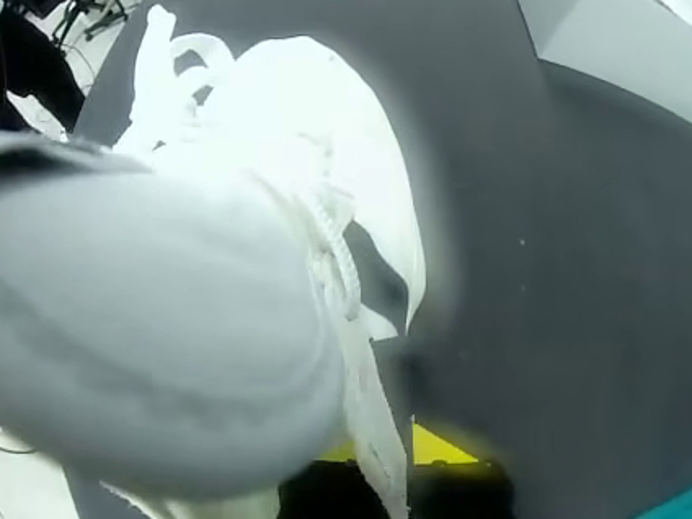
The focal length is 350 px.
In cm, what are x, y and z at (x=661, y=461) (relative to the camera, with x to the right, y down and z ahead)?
(22.0, 13.9, 13.3)

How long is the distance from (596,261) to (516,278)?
58 mm

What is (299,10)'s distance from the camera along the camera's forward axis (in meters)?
0.213

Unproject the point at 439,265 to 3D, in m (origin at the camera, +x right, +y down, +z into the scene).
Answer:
(0.047, 0.003, 0.169)

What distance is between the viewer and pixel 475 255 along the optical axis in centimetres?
16.9

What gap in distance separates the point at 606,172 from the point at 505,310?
0.413ft

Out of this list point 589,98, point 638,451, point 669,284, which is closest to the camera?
point 638,451

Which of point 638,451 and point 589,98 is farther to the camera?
point 589,98

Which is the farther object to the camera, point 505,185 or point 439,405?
point 505,185

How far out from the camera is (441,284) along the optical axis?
16.7 cm

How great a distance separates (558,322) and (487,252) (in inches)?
2.26

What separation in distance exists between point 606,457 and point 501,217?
16.6cm

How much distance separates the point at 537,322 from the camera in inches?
6.33

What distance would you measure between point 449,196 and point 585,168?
0.099 m

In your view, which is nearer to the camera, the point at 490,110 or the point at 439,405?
the point at 439,405

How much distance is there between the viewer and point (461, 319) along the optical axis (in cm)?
16.3

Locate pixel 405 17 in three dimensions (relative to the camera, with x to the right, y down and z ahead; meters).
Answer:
(0.035, -0.181, 0.206)

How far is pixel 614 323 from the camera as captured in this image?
0.515ft

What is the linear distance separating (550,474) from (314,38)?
0.316 metres

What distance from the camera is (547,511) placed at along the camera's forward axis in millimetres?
137

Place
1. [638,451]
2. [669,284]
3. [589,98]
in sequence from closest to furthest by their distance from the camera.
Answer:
[638,451] < [669,284] < [589,98]

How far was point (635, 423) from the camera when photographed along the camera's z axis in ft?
0.468

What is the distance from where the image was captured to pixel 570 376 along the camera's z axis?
0.153 m
